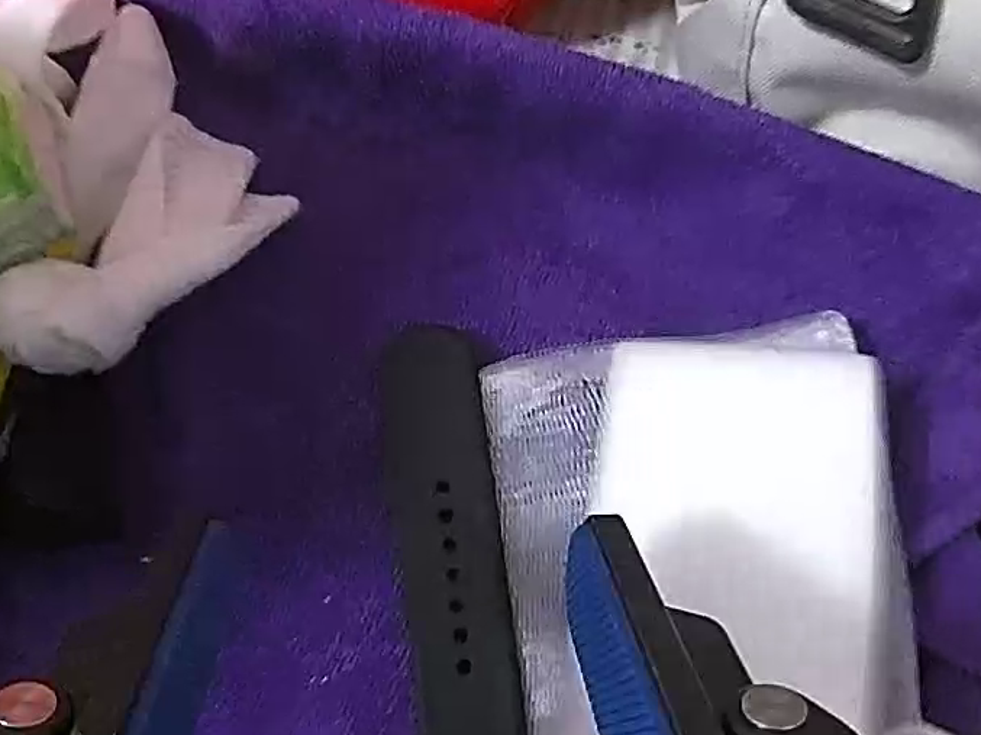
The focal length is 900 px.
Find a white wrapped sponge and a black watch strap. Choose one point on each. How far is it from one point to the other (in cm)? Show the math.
White wrapped sponge: at (758, 497), depth: about 13.4 cm
Black watch strap: at (468, 628), depth: about 16.7 cm
Gap across the image: about 5.5 cm
Depth gap = 16.7 - 13.4 = 3.3 cm
Distance = sqrt(gap across the image^2 + depth gap^2) = sqrt(5.5^2 + 3.3^2) = 6.4 cm
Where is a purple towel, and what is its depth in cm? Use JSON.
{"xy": [599, 222], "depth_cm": 21.4}
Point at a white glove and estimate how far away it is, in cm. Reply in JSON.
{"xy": [149, 222], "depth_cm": 20.9}
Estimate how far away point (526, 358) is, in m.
0.195
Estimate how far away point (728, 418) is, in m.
0.144
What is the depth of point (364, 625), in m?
0.173
